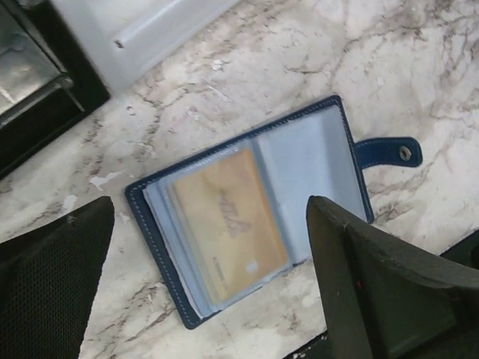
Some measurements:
> Set the gripper width for the gold credit card near (228,224): how wide is it?
5.8 cm
> Depth reading at the gold credit card near (228,224)?
23.5 cm
